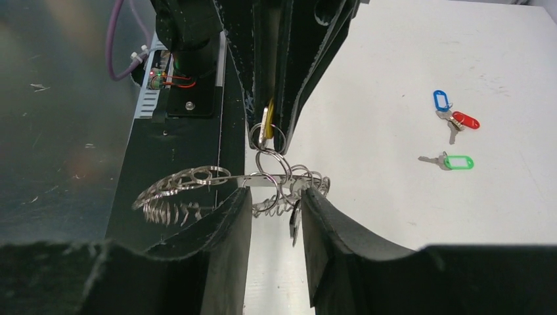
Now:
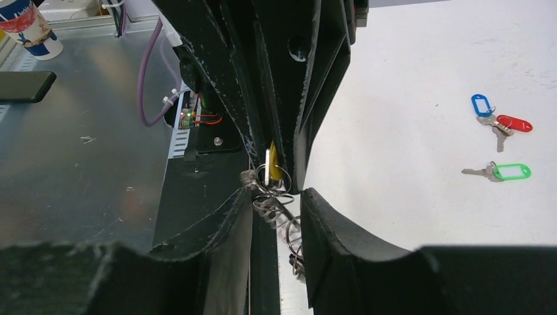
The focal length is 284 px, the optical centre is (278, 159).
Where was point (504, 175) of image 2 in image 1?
[452, 165]
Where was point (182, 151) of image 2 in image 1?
[150, 112]
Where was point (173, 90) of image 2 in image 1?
[143, 47]
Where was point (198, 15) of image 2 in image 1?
moved
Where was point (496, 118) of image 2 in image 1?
[452, 114]
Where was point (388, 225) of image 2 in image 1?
[350, 201]
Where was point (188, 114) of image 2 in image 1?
[158, 74]
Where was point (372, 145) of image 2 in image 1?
[342, 126]
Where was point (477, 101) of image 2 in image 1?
[438, 96]
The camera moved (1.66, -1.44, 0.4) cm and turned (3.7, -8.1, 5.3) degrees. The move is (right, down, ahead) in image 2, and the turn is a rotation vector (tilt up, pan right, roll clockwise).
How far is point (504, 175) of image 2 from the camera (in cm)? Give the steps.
Match in image 1: (452, 165)
Lens distortion: small
Without the rotation = (452, 165) rotated by (-3.7, 8.1, -5.3) degrees = (514, 165)
Disparity in x = 514 - 504 = 10 px
Pixels from centre = 514 - 278 = 236 px
Depth = (focal length * move right - pixels from centre * move ahead) / disparity = (284 * 1.66 - 236 * 0.4) / 10 = (471.44 - 94.4) / 10 = 377.04 / 10 = 37.7 cm
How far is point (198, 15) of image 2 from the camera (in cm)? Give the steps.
Match in image 1: it moved, so can't triangulate
Estimated depth ~ 9.6 cm
